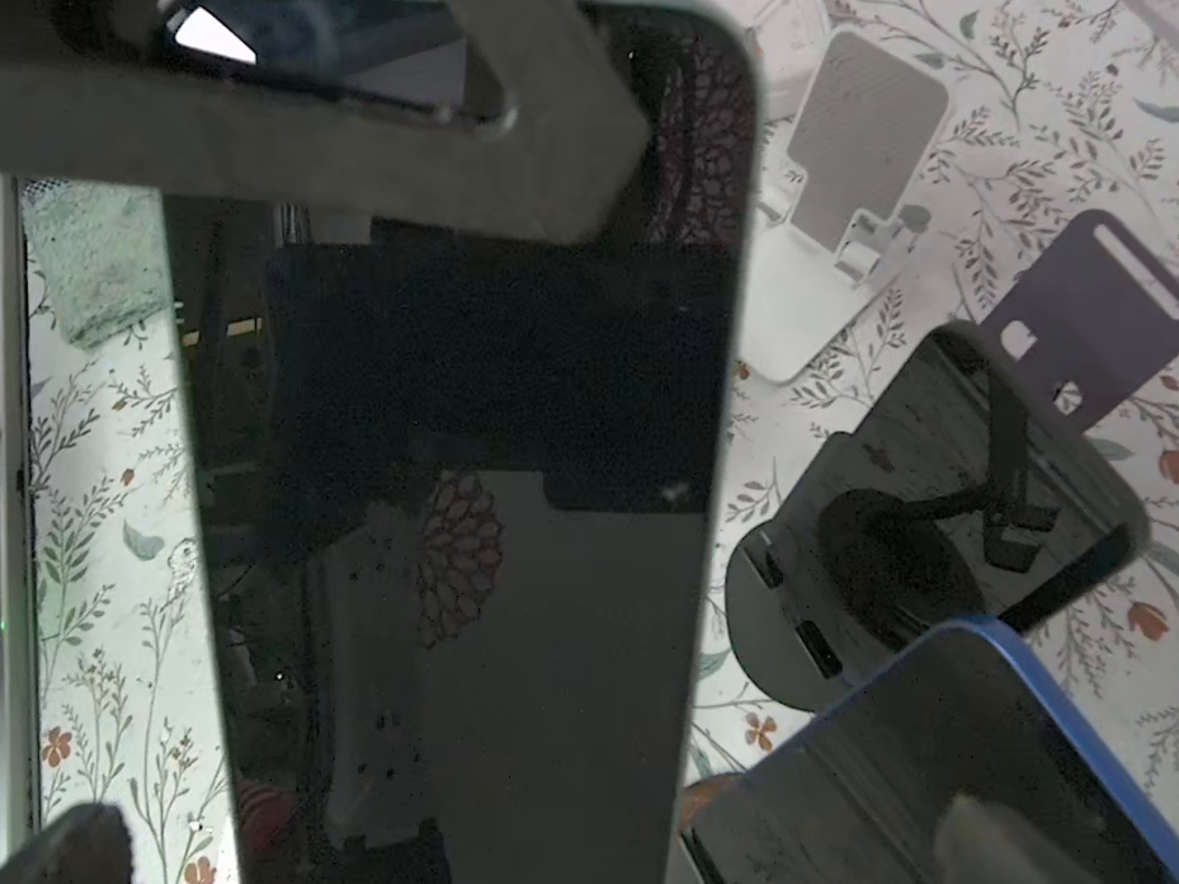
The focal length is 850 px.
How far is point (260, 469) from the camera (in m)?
0.114
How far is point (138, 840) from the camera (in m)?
0.367
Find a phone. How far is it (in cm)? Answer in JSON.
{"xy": [461, 403], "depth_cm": 10.9}
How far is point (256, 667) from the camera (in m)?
0.126
